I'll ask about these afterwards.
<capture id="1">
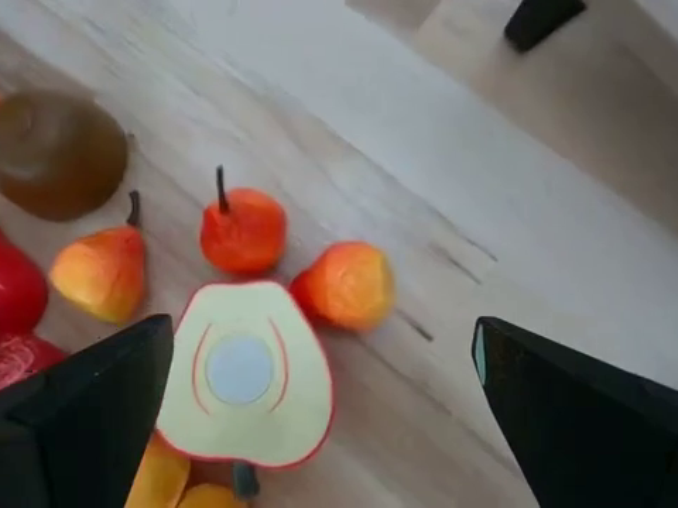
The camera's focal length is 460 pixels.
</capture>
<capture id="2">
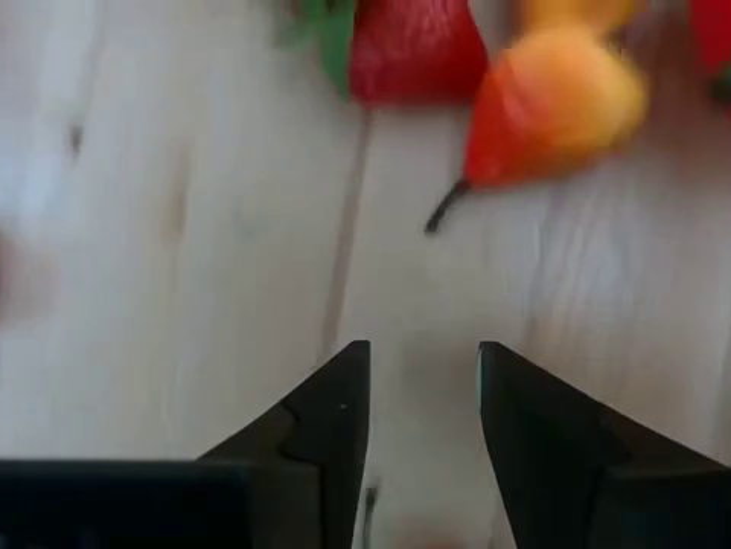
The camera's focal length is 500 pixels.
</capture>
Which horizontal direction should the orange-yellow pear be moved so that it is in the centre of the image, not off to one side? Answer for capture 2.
left

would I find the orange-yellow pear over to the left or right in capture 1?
left

